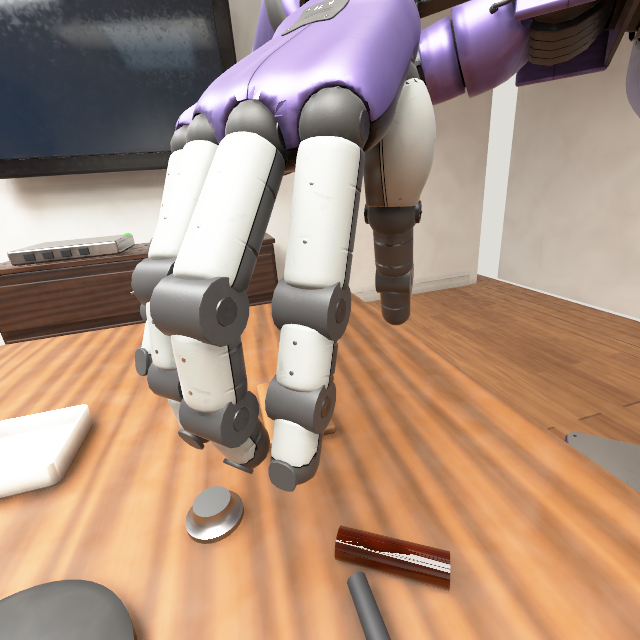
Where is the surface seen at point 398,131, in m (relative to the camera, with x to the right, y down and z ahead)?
(0.048, -0.115, 0.210)

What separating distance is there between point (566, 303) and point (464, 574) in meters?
3.17

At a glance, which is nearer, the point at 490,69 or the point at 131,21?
the point at 490,69

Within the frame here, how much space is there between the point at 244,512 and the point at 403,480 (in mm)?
169

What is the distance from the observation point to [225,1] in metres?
2.09

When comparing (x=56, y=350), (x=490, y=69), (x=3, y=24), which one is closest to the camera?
(x=490, y=69)

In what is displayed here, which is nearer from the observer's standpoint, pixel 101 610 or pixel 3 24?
pixel 101 610

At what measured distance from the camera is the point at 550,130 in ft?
9.23

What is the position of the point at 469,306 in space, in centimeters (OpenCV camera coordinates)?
(125.9, -11.4, 290.9)

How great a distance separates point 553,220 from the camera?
2.92m

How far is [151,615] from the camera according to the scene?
269mm

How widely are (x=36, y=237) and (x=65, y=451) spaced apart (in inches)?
104.75

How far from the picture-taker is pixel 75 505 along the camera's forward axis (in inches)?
14.74

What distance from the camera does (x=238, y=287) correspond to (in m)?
0.14

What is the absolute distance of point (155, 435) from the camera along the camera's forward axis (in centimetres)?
47.6

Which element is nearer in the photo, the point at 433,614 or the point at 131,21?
the point at 433,614

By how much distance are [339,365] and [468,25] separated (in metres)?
0.55

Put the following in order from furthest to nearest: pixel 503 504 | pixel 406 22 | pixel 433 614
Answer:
pixel 503 504 > pixel 433 614 > pixel 406 22

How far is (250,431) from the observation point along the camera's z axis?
6.35 inches

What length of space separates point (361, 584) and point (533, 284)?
3.59 m

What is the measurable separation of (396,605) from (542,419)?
157.2 centimetres

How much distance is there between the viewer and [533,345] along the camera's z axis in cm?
217.0

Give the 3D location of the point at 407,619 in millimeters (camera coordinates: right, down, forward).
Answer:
(64, 220, 254)
